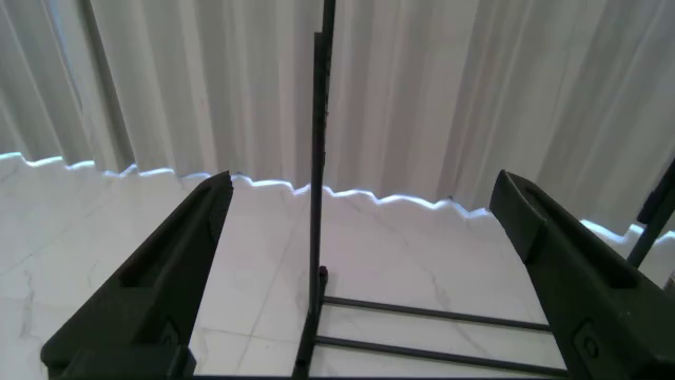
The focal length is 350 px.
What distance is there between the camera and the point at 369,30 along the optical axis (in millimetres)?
1160

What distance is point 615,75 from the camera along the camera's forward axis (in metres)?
1.145

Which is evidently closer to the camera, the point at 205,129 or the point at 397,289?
the point at 397,289

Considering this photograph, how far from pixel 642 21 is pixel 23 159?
2441mm

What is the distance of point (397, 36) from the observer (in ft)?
3.831

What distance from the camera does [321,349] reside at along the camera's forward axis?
895mm

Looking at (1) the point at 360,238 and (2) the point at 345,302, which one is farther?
(1) the point at 360,238

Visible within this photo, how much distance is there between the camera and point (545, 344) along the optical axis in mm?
952

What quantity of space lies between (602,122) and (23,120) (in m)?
2.322

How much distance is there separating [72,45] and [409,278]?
4.878 feet

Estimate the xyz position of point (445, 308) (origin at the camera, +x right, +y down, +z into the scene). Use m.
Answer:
(0.335, 0.357, 1.046)

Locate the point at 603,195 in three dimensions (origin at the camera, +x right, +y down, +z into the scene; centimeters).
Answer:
(100.3, 1.6, 127.5)

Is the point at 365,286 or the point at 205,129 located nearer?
the point at 365,286

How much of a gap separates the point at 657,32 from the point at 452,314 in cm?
103.2

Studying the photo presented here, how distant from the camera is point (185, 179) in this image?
150.8 cm

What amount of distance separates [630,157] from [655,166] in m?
0.071

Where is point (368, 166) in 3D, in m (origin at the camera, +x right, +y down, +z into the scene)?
(0.143, -0.110, 1.496)

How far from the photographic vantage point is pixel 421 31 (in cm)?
115.4

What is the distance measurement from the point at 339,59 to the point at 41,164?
142.4cm

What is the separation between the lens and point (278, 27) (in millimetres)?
1176

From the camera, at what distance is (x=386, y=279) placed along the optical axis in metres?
1.135
